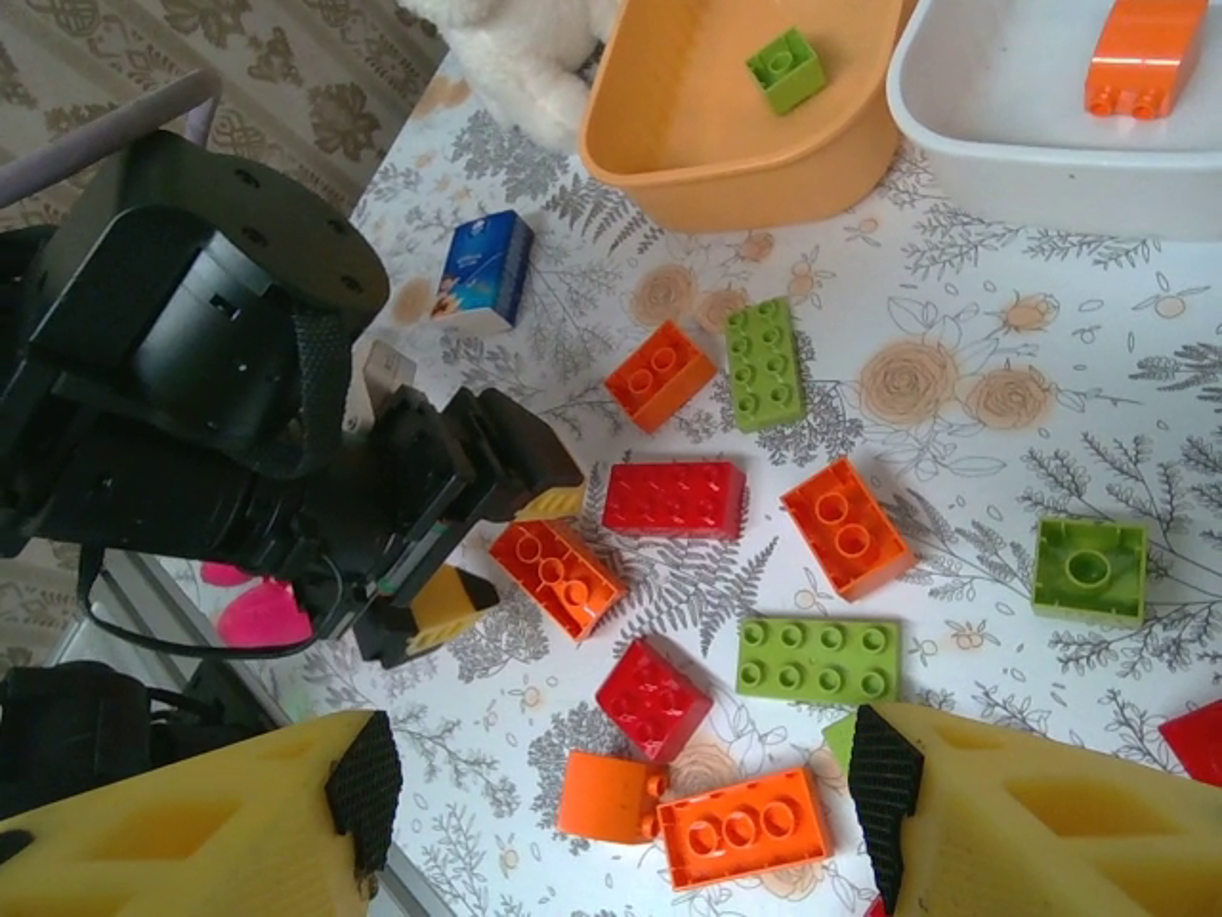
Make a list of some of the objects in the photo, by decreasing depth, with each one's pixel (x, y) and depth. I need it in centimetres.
1. blue small box: [484, 276]; 46.1 cm
2. white plush toy: [520, 58]; 45.9 cm
3. orange plastic bin: [676, 119]; 45.1 cm
4. green toy brick: [787, 71]; 39.5 cm
5. orange toy brick: [667, 371]; 36.9 cm
6. orange toy brick: [548, 560]; 35.9 cm
7. green toy brick: [766, 388]; 34.7 cm
8. white plastic bin: [991, 90]; 34.6 cm
9. red toy brick: [673, 499]; 33.9 cm
10. red toy brick: [652, 702]; 31.3 cm
11. orange toy brick: [602, 797]; 29.8 cm
12. green toy brick: [799, 660]; 29.5 cm
13. orange toy brick: [860, 551]; 29.4 cm
14. orange toy brick: [1146, 50]; 28.8 cm
15. orange toy brick: [749, 828]; 28.3 cm
16. green toy brick: [1093, 572]; 24.6 cm

